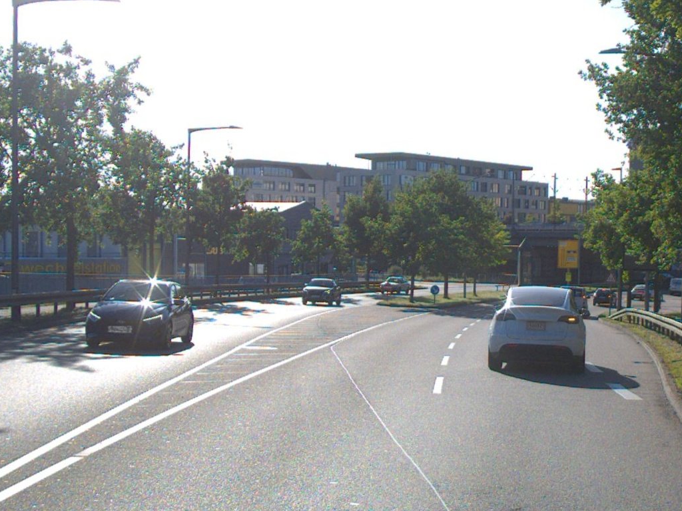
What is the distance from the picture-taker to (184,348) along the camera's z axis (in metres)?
25.1

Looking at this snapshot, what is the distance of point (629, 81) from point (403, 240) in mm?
49881

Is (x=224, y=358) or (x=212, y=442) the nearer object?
(x=212, y=442)

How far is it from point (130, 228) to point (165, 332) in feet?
82.6

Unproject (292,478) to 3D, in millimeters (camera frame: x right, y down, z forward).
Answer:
(-392, 1727, 8773)

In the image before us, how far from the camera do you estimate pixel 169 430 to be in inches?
450

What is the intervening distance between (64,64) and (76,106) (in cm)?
287

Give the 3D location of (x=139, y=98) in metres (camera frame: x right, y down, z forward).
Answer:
(-6.76, -5.06, 37.49)

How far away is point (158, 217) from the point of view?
165ft

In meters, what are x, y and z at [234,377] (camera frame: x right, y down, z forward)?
(-1.75, 1.93, 18.07)

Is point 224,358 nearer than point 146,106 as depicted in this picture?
Yes

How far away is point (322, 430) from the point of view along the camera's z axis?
1178cm

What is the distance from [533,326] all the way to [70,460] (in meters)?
11.7

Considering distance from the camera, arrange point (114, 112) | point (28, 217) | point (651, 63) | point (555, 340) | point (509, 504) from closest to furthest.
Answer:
point (509, 504) → point (555, 340) → point (651, 63) → point (28, 217) → point (114, 112)

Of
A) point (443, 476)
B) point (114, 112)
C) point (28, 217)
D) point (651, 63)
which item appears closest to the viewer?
point (443, 476)

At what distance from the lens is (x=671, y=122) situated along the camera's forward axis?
21.9 metres

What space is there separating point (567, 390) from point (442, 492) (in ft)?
30.9

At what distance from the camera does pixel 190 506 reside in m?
7.54

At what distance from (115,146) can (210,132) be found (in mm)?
18192

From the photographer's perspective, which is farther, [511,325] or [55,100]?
[55,100]

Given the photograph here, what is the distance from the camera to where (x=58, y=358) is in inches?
830

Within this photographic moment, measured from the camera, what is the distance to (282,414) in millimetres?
13244

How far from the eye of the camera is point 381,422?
12627 mm
